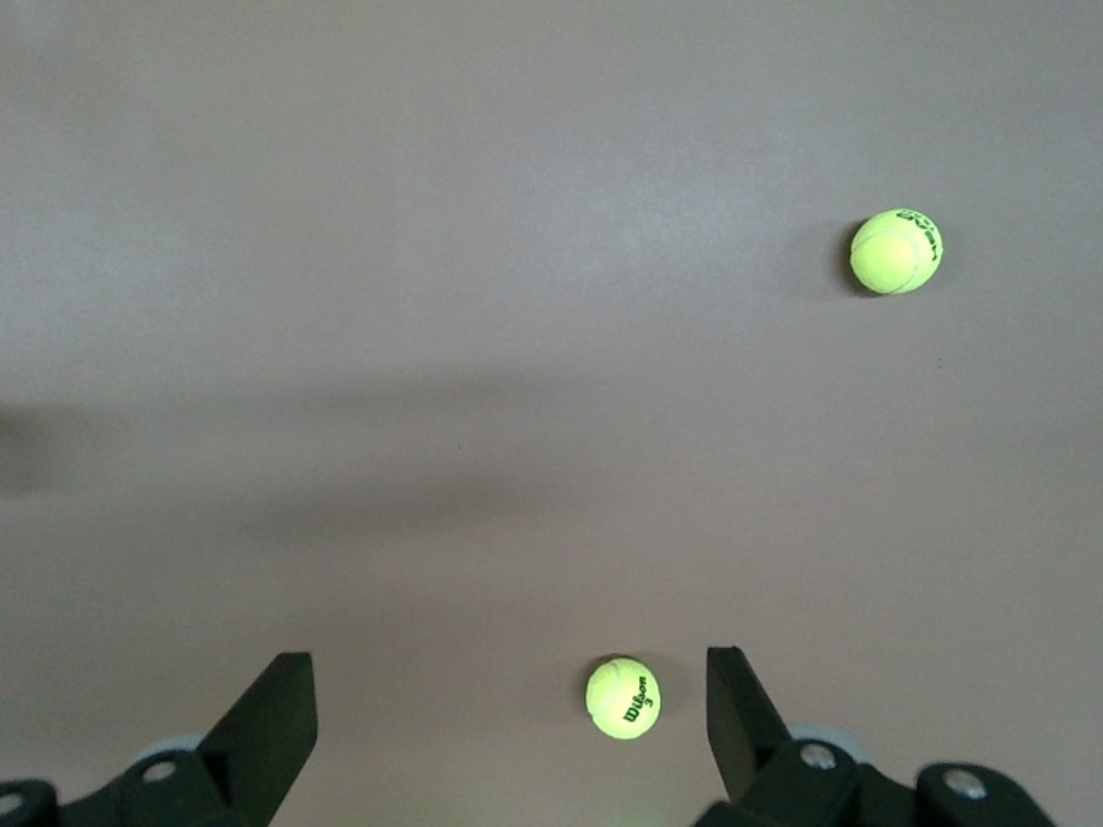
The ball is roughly 6.9 cm across.
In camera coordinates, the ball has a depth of 59.5 cm.
